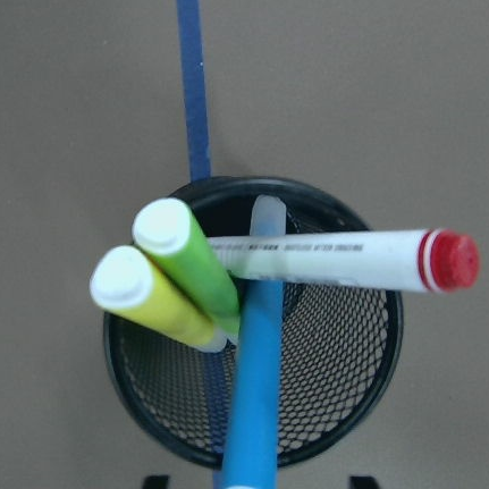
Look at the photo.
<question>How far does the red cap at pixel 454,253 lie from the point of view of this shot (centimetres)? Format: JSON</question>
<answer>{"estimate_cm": 12.1}</answer>
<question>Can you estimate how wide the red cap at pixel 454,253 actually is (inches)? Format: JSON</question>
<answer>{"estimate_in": 0.5}</answer>
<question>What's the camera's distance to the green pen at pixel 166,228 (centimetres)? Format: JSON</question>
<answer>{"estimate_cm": 13.1}</answer>
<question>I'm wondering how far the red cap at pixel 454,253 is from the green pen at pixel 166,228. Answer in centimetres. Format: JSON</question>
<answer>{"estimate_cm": 6.8}</answer>
